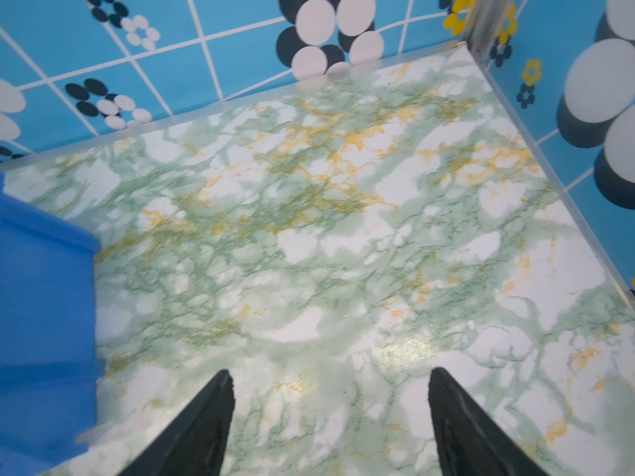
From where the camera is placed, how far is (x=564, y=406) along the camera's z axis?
0.238 m

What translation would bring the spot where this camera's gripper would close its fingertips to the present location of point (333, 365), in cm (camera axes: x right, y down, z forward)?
(1.5, 6.9, 16.9)

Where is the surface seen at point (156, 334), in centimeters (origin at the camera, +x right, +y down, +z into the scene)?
(-17.0, 9.6, 28.8)

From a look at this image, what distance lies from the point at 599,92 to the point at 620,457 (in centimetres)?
33.8

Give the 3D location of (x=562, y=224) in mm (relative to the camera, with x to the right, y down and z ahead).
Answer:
(275, -15, 291)

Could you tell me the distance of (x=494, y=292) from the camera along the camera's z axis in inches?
10.80

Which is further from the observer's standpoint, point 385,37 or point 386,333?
point 385,37

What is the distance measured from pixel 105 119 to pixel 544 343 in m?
0.607

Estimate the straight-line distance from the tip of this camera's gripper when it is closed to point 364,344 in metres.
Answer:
0.187

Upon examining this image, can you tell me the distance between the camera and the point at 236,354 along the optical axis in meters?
0.276

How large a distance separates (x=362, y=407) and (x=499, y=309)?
164 mm

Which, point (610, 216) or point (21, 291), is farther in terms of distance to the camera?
point (610, 216)

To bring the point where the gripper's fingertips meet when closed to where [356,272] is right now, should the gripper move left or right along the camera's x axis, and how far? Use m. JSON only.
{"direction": "right", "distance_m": 0.042}

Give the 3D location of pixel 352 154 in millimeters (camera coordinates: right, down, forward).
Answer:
(47, -103, 344)

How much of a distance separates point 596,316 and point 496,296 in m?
0.094

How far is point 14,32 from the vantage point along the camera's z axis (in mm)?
300

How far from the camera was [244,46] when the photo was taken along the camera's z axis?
14.04 inches

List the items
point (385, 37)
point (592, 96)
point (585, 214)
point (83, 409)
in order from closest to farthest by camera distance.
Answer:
point (83, 409)
point (592, 96)
point (585, 214)
point (385, 37)

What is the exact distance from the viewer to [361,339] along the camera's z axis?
0.271 metres

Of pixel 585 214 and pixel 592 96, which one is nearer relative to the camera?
pixel 592 96

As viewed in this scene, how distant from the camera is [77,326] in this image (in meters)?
0.267

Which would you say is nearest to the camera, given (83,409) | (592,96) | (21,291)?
(21,291)

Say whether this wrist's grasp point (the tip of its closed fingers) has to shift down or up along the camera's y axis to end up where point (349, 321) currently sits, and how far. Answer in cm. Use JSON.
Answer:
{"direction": "down", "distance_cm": 3.3}

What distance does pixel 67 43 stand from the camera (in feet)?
1.033

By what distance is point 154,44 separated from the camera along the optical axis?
1.087ft

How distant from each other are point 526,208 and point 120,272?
1.555 feet

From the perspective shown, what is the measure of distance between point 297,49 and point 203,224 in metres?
0.265
